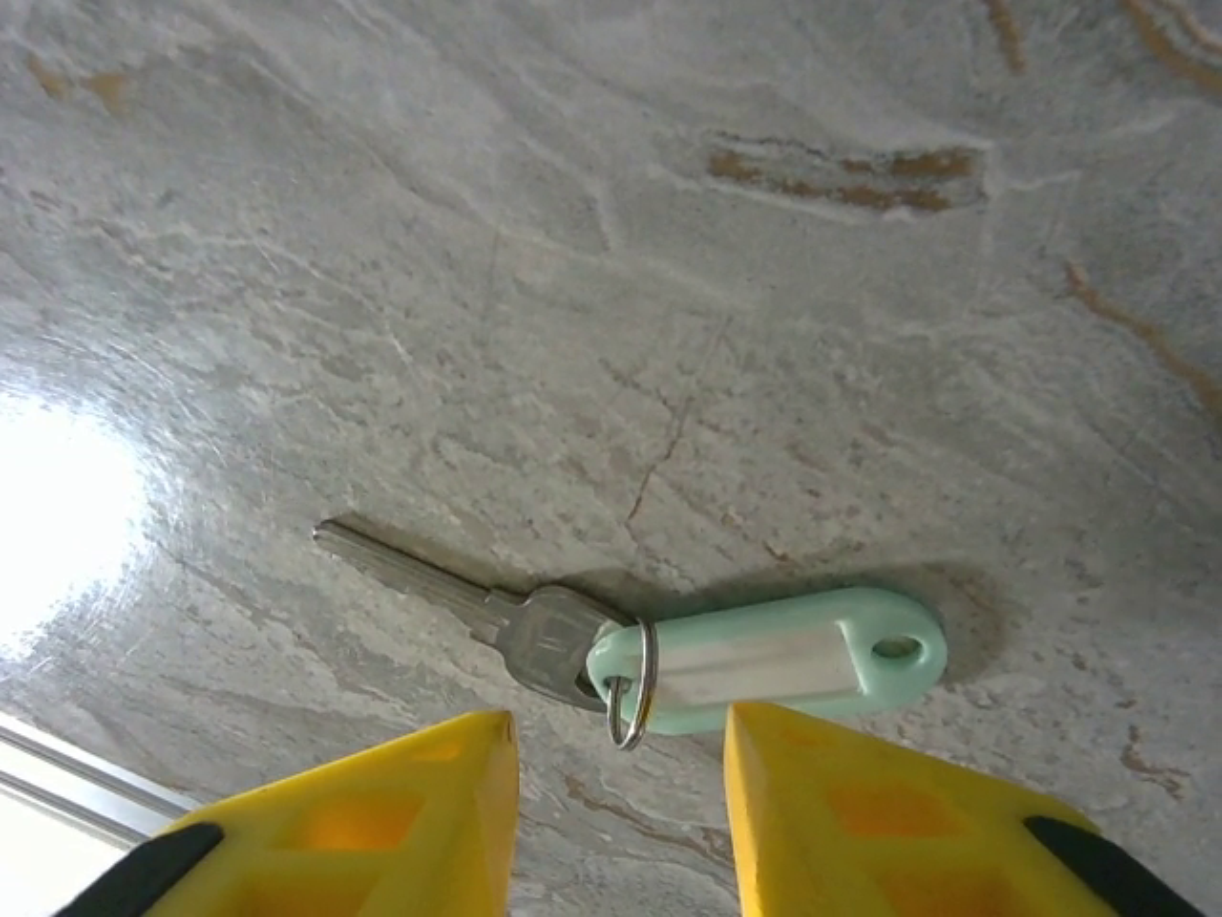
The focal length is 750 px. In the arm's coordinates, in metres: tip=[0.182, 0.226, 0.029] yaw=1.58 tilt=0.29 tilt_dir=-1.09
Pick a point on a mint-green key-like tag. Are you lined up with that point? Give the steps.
Mint-green key-like tag: pixel (842, 650)
Where the gripper would land: (644, 664)
Gap right in the picture ≈ 0.025 m
Gap up in the picture ≈ 0.007 m
Picture right, in the arm's axes = (cos(yaw), sin(yaw)) = (cos(1.58), sin(1.58)) = (-0.009, 1.000)
Picture up, in the arm's axes = (-sin(yaw), cos(yaw)) = (-1.000, -0.009)
Move = gap right · picture right + gap up · picture up = 0.025 · (-0.009, 1.000) + 0.007 · (-1.000, -0.009) = (-0.007, 0.025) m
Target = tip + move = (0.182, 0.226) + (-0.007, 0.025) = (0.175, 0.251) m
Distance to move = √((-0.007)² + 0.025²) = 0.026 m
Lined up (within 0.02 m)? 0.026 ≥ 0.02, so no
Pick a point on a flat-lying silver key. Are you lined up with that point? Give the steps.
Flat-lying silver key: pixel (541, 631)
Where the gripper would land: (644, 664)
Gap right in the picture ≈ -0.016 m
Gap up in the picture ≈ 0.000 m
Picture right, in the arm's axes = (cos(yaw), sin(yaw)) = (cos(1.58), sin(1.58)) = (-0.009, 1.000)
Picture up, in the arm's axes = (-sin(yaw), cos(yaw)) = (-1.000, -0.009)
Move = gap right · picture right + gap up · picture up = -0.016 · (-0.009, 1.000) + 0.000 · (-1.000, -0.009) = (0.000, -0.016) m
Target = tip + move = (0.182, 0.226) + (0.000, -0.016) = (0.182, 0.210) m
Distance to move = √(0.000² + (-0.016)²) = 0.016 m
Lined up (within 0.02 m)? 0.016 < 0.02, so yes
